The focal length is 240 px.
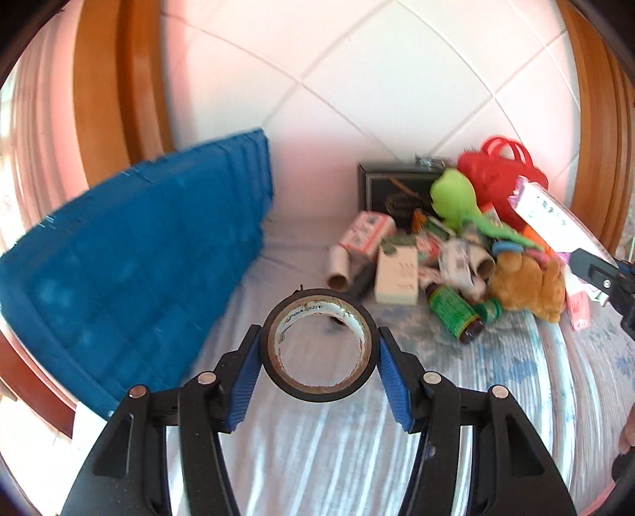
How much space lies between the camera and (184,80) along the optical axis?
509 mm

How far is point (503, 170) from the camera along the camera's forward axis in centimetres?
45.3

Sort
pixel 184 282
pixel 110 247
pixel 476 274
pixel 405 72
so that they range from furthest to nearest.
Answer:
pixel 405 72
pixel 476 274
pixel 184 282
pixel 110 247

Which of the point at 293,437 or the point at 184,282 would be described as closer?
the point at 293,437

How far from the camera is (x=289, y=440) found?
24.0 centimetres

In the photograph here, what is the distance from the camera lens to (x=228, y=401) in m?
0.07

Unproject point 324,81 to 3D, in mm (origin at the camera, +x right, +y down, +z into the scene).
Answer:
(23, -508, 518)

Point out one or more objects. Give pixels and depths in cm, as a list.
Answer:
- dark box (388, 187): 54.7 cm
- blue bin (135, 262): 19.2 cm

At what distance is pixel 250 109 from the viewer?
0.58m

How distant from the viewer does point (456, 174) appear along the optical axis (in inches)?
18.32

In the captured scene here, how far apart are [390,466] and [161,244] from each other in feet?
1.18

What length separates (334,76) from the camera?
508mm

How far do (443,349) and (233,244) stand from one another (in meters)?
0.38

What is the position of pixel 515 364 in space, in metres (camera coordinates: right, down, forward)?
(0.316, 0.152, 0.266)

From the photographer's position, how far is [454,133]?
55.2cm

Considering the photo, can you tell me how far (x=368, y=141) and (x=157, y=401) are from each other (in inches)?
27.89

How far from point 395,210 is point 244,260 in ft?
1.25

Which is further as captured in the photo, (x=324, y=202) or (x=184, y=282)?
(x=324, y=202)
